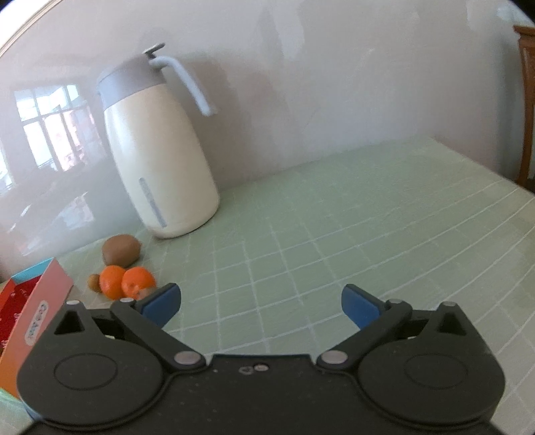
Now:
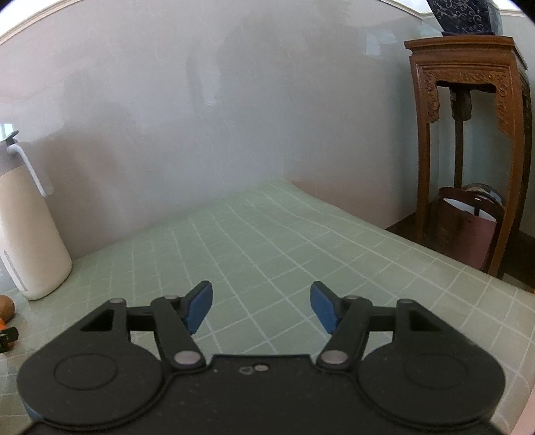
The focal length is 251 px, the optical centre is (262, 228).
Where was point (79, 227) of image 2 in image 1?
[223, 159]
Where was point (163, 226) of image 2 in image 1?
[322, 164]
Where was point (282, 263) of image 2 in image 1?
[473, 206]
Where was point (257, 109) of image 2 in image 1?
[406, 64]
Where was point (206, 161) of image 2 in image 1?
[363, 105]
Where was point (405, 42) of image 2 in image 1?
[515, 26]
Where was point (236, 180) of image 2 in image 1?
[387, 127]
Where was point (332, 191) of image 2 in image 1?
[456, 152]
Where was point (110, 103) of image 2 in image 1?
[267, 34]
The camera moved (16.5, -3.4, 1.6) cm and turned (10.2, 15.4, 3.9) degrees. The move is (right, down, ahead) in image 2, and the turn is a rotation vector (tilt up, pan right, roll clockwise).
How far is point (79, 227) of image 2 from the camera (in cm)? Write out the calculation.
Same point in image 1: (223, 159)
Lens distortion: too large to triangulate
Depth by eye ≈ 38.7 cm
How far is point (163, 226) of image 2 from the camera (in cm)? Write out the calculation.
Same point in image 1: (322, 164)
Lens distortion: too large to triangulate
Depth by eye ≈ 43.8 cm
